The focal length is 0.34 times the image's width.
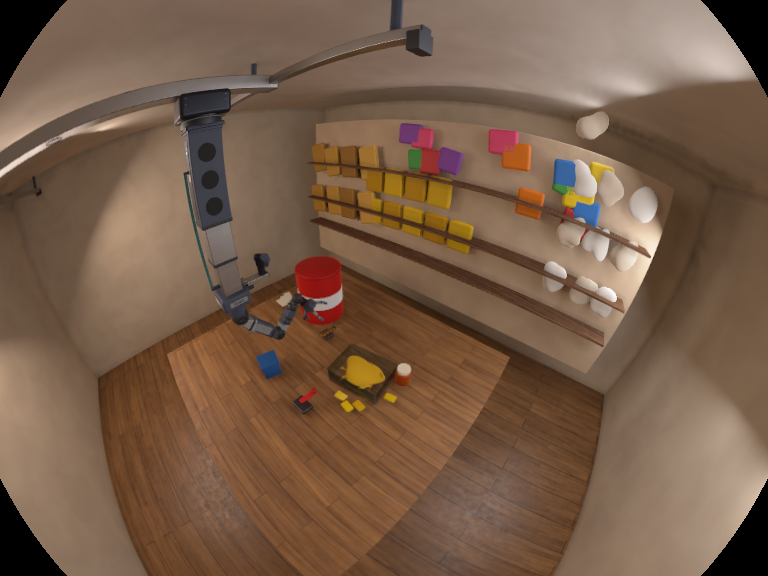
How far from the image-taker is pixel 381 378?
5.079 ft

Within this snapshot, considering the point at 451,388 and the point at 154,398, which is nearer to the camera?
the point at 451,388

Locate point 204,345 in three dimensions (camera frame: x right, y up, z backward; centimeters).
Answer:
(-145.6, -46.6, -170.9)

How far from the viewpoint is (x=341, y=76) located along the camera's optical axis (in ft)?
4.480

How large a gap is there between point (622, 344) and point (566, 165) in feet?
6.785

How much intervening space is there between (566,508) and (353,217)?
11.260 ft

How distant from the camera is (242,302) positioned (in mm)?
1187

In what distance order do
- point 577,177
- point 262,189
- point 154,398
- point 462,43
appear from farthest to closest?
point 262,189 → point 154,398 → point 577,177 → point 462,43

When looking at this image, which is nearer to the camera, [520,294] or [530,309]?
[530,309]

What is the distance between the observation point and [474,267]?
6.551ft

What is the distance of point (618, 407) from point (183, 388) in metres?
3.835

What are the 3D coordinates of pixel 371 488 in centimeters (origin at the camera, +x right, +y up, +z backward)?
(-6.2, -99.8, -101.5)

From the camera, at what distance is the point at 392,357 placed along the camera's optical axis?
1.787 metres

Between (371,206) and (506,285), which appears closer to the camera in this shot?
(506,285)

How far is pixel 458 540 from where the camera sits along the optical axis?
3.826 feet

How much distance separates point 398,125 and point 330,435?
2.306 metres

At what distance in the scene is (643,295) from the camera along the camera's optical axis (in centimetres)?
157.2

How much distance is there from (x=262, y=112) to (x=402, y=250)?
8.516 feet

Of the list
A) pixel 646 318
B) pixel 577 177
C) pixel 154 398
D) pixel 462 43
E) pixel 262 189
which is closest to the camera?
pixel 462 43

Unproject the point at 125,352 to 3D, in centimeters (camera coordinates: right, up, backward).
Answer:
(-341.5, -85.2, -210.7)

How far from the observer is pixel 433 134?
166.0cm

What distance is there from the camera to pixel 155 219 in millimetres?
2067

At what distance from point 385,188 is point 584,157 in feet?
5.237
